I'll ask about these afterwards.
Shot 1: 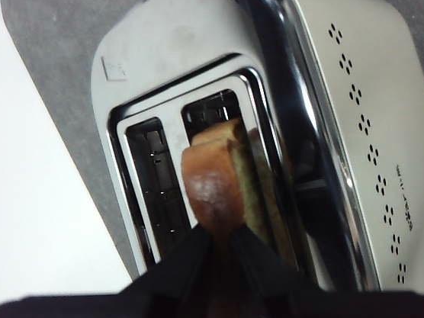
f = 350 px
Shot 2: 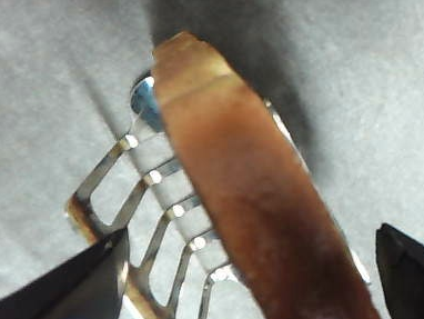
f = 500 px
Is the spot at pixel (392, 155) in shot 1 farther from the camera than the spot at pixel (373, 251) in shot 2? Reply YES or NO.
NO

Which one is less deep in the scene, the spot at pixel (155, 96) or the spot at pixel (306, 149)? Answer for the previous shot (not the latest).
the spot at pixel (306, 149)

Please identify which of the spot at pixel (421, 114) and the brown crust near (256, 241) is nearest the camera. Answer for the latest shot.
the brown crust near (256, 241)

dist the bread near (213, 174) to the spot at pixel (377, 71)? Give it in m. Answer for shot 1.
0.112 metres

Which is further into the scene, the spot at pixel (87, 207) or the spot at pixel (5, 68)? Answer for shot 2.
the spot at pixel (5, 68)

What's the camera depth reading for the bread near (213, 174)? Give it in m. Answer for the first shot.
0.119 metres

